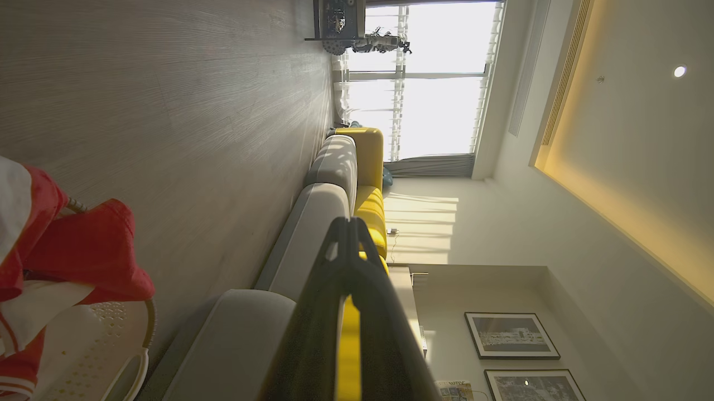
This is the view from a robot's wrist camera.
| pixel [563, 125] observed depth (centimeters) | 307.1 |
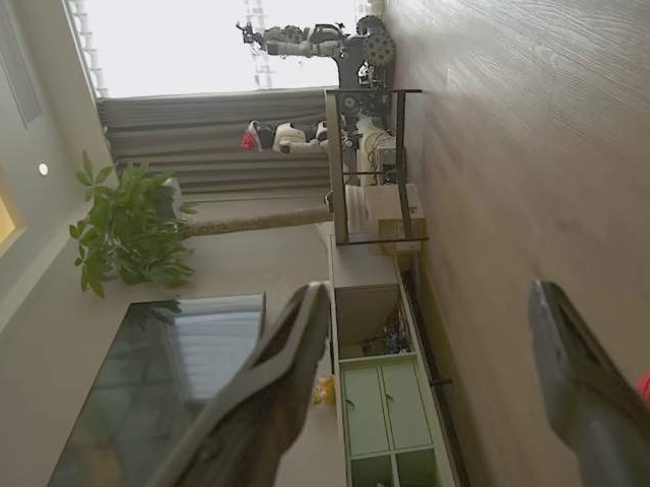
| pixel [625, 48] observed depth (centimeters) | 66.8 |
